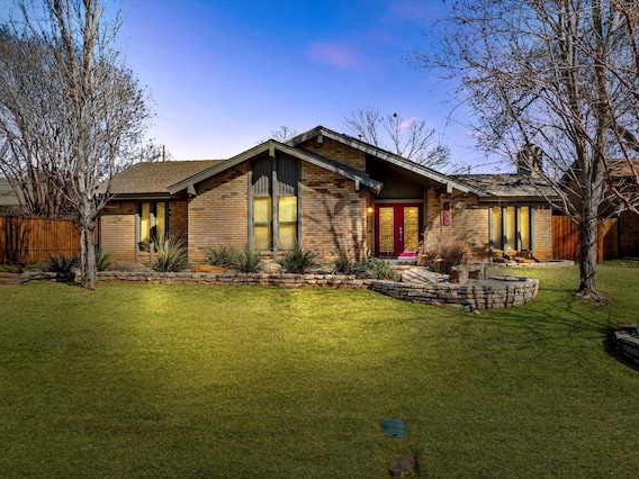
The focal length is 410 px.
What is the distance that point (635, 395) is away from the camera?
5.42 metres

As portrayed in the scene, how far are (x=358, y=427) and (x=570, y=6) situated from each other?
7.84m

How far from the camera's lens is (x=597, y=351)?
6942mm

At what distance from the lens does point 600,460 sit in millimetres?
3869

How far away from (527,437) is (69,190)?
11110mm

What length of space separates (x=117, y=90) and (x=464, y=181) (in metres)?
15.0

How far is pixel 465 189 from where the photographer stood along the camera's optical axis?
15.9 metres

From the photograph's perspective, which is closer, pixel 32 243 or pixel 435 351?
pixel 435 351

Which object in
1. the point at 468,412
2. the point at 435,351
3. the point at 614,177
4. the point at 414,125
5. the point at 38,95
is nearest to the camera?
the point at 468,412

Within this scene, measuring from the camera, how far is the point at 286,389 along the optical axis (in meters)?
5.30

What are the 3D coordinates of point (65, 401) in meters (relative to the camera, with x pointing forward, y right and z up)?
(4.74, -3.00, -1.92)

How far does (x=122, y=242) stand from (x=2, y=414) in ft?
48.3

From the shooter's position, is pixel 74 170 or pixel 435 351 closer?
pixel 435 351

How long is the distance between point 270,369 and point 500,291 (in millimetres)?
5986

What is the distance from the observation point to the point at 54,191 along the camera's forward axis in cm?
2089

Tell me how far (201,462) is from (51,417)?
201 centimetres

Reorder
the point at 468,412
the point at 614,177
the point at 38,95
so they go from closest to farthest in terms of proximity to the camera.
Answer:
the point at 468,412
the point at 38,95
the point at 614,177

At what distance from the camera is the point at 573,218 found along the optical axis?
972 cm

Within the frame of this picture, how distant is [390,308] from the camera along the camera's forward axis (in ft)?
30.0

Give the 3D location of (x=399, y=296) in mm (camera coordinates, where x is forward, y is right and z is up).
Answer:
(9939, 1959, -1386)

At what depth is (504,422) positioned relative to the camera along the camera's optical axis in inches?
181

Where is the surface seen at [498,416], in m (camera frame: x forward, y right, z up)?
(4.73, 2.07, -2.05)
